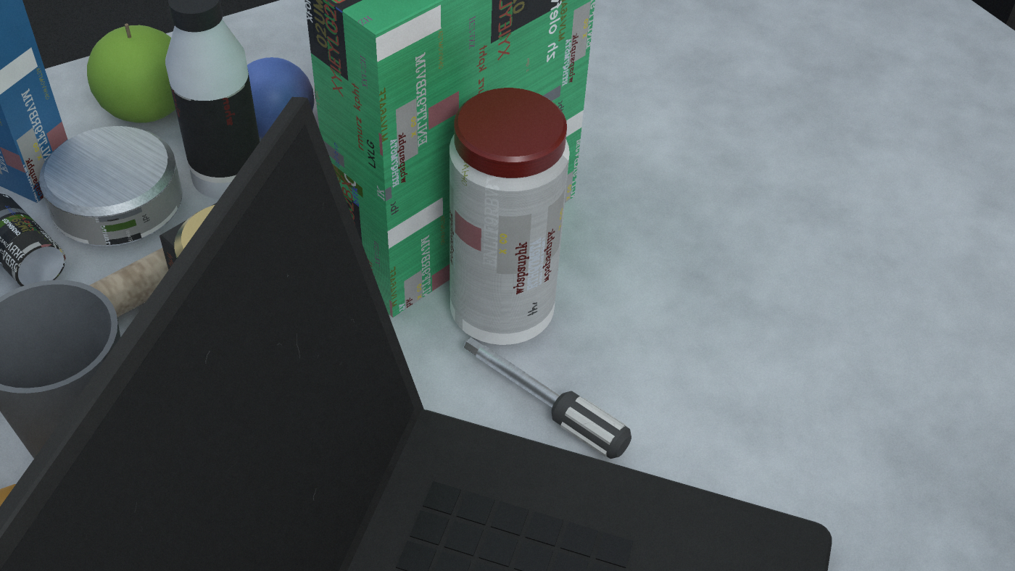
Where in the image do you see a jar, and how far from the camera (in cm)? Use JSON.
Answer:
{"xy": [506, 214], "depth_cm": 61.8}

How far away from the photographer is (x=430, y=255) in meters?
0.71

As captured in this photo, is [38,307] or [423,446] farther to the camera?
[423,446]

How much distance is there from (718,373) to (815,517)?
0.11 meters

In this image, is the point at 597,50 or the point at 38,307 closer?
the point at 38,307

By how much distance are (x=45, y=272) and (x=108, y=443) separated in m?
0.35

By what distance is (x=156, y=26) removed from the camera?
1934 millimetres

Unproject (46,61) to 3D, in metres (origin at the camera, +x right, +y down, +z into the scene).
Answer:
(-0.736, -0.357, 1.862)

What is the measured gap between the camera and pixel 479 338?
70.0 centimetres

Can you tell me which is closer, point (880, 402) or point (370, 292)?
point (370, 292)

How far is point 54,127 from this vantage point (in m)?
0.76

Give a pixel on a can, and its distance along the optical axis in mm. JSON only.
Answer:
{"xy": [111, 185], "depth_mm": 738}

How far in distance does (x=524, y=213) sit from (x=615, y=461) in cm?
15.1

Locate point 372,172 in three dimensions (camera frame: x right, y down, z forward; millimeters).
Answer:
(-74, -62, 639)

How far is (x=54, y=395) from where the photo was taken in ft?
1.78

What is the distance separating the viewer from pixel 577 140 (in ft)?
2.48

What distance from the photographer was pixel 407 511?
615 mm

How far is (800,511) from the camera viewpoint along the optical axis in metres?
0.64

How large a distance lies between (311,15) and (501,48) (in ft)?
0.35
